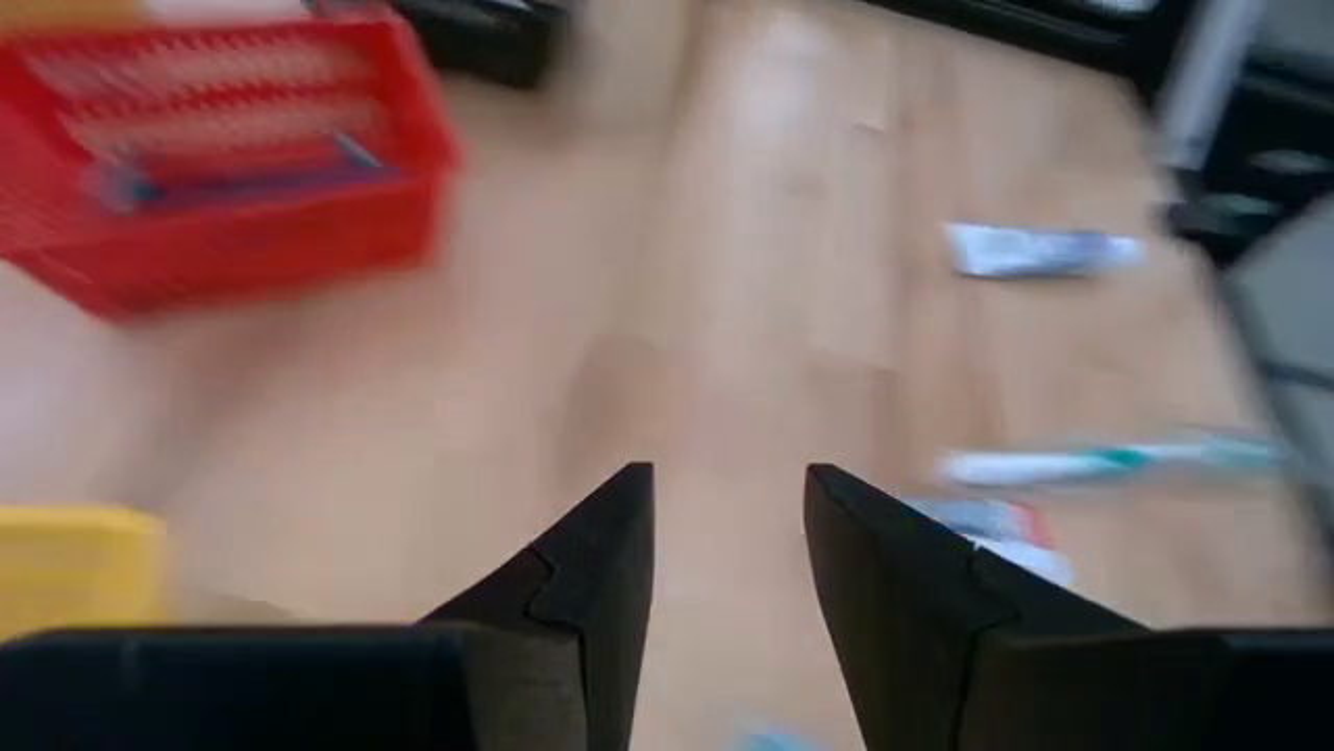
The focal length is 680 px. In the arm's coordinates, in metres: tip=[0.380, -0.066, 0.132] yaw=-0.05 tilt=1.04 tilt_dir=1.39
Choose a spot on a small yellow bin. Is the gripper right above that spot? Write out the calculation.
Small yellow bin: pixel (80, 553)
Where the gripper would land: (617, 702)
Gap right in the image ≈ -0.145 m
Gap up in the image ≈ 0.018 m
Image right, in the arm's axes = (cos(yaw), sin(yaw)) = (cos(-0.05), sin(-0.05)) = (0.999, -0.050)
Image up, in the arm's axes = (-sin(yaw), cos(yaw)) = (0.050, 0.999)
Move = gap right * image right + gap up * image up = -0.145 * (0.999, -0.050) + 0.018 * (0.050, 0.999) = (-0.144, 0.025) m
Goal = tip + move = (0.380, -0.066) + (-0.144, 0.025) = (0.236, -0.041) m
Length of the move = sqrt((-0.144)^2 + 0.025^2) = 0.146 m
Lined up (within 0.02 m)? 0.146 >= 0.02, so no
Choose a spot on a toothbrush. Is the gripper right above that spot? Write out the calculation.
Toothbrush: pixel (1224, 451)
Where the gripper would land: (617, 702)
Gap right in the image ≈ 0.275 m
Gap up in the image ≈ 0.116 m
Image right, in the arm's axes = (cos(yaw), sin(yaw)) = (cos(-0.05), sin(-0.05)) = (0.999, -0.050)
Image up, in the arm's axes = (-sin(yaw), cos(yaw)) = (0.050, 0.999)
Move = gap right * image right + gap up * image up = 0.275 * (0.999, -0.050) + 0.116 * (0.050, 0.999) = (0.281, 0.102) m
Goal = tip + move = (0.380, -0.066) + (0.281, 0.102) = (0.661, 0.036) m
Length of the move = sqrt(0.281^2 + 0.102^2) = 0.299 m
Lined up (within 0.02 m)? 0.299 >= 0.02, so no
